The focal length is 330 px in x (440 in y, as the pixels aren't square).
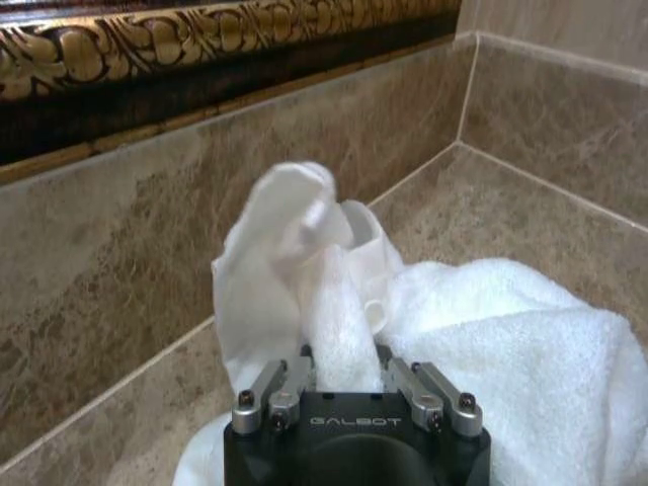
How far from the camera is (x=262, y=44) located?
214 millimetres

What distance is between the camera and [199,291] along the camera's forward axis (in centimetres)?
24.8

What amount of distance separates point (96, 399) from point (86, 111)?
0.139 metres

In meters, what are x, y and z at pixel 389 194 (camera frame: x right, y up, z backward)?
(0.075, 0.046, -0.410)

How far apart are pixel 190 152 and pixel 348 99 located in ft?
0.495

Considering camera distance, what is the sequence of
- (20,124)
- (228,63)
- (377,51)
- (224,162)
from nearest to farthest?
1. (20,124)
2. (228,63)
3. (224,162)
4. (377,51)

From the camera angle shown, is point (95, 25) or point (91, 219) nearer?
point (95, 25)

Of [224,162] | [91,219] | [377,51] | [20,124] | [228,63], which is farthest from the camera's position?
[377,51]

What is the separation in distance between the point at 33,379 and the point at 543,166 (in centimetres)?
53.7

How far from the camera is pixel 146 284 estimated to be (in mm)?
214

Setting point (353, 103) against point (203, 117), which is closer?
point (203, 117)

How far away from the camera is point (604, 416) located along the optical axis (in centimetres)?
13.0

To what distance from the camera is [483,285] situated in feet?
0.592

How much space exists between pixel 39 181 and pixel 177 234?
7.3 cm

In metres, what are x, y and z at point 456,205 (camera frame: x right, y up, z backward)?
(0.157, 0.036, -0.408)

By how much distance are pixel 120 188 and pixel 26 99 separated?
0.166ft

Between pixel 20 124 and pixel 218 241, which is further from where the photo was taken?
pixel 218 241

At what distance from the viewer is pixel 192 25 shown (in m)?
0.178

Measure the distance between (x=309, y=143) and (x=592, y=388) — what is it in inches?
8.72

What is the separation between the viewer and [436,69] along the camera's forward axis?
0.396m

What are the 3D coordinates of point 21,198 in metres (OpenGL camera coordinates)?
(-0.145, 0.016, -0.156)

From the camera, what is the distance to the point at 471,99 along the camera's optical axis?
18.99 inches

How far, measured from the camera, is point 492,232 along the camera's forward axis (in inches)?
14.87
